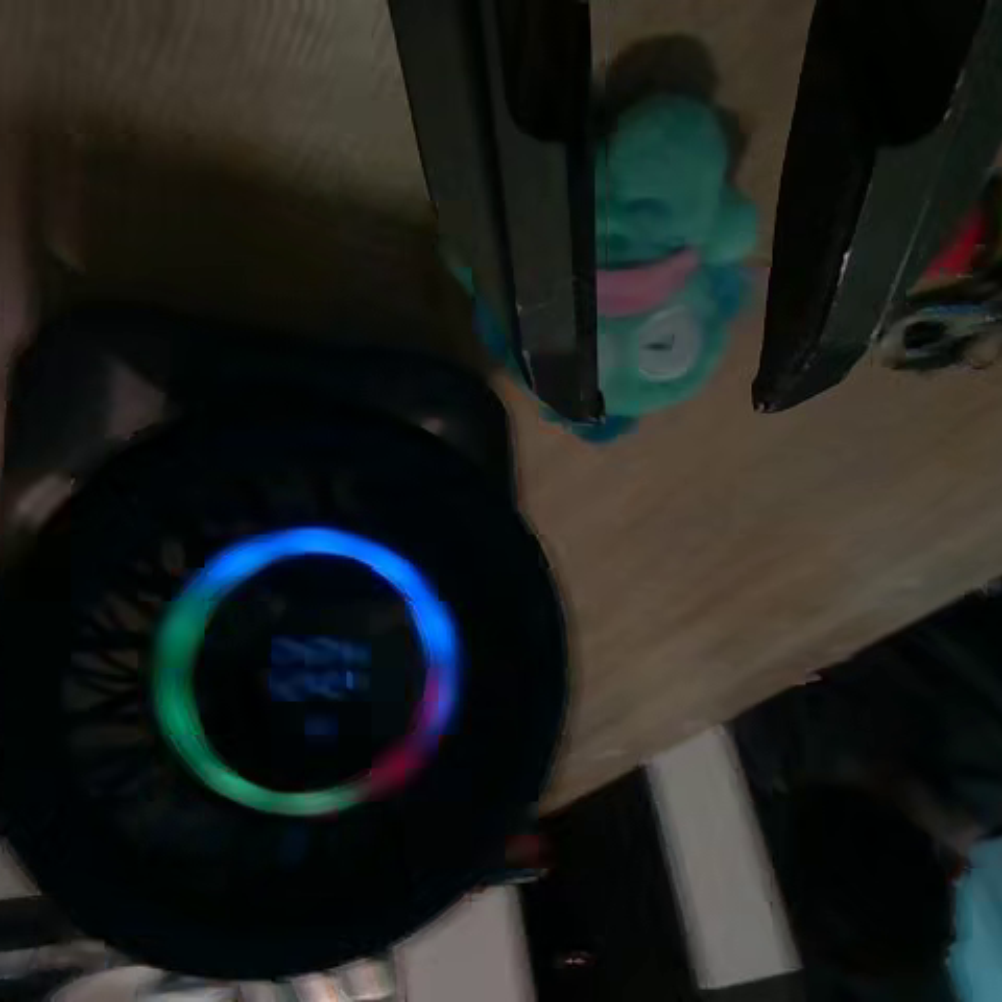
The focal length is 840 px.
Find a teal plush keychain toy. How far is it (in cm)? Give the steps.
Pixel: (677, 230)
Edge pixels: (655, 409), (685, 97)
Size in pixels = sqrt((685 - 655)^2 + (409 - 97)^2) = 313 px
Physical size ≈ 8.7 cm
Distance = focal length * physical size / size in pixels = 840 * 8.7 / 313 = 23.3 cm
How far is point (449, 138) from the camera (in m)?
0.067
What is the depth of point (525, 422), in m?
0.321
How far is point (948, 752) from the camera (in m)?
0.949
